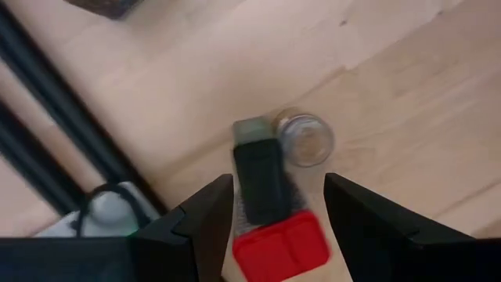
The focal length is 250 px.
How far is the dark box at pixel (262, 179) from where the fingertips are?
Around 5.0 centimetres
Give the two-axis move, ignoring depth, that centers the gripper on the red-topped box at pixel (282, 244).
Right by 1.1 centimetres / down by 6.9 centimetres
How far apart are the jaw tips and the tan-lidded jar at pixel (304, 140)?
Around 8.2 centimetres
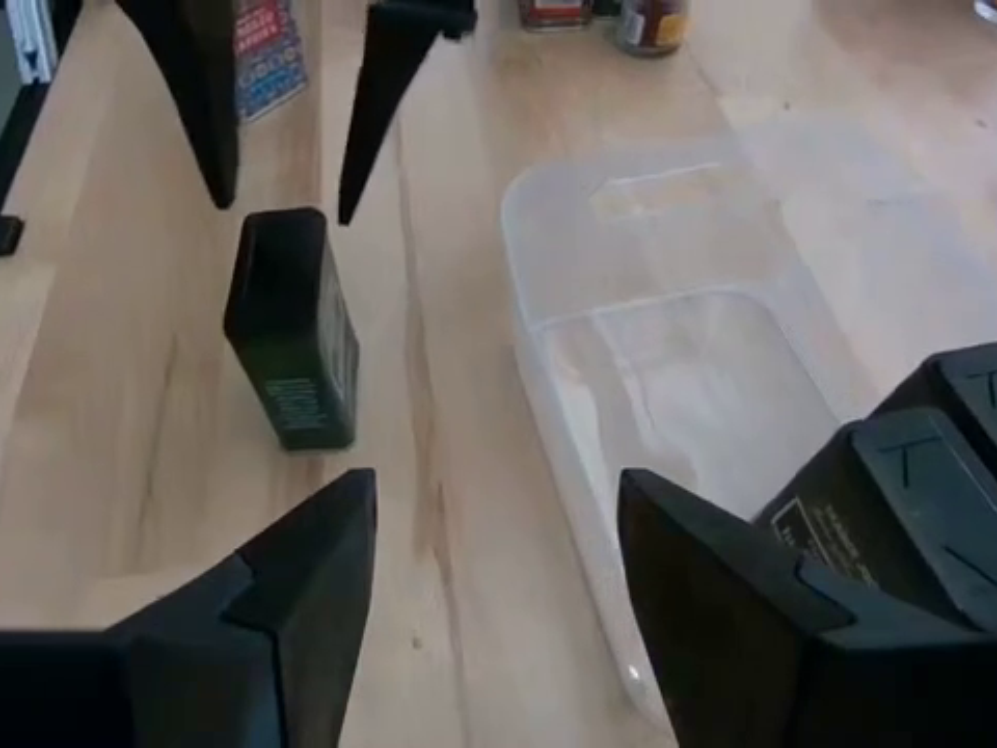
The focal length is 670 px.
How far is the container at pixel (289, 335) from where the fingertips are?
Around 13.1 centimetres
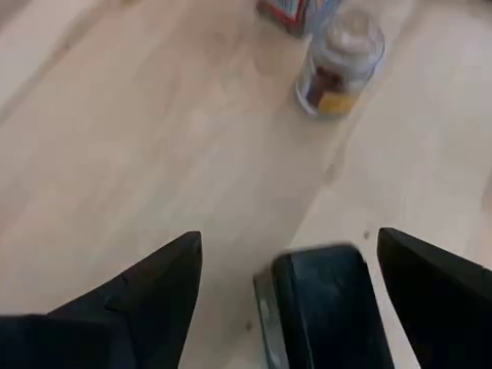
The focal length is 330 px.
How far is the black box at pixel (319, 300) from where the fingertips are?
Around 2.1 centimetres
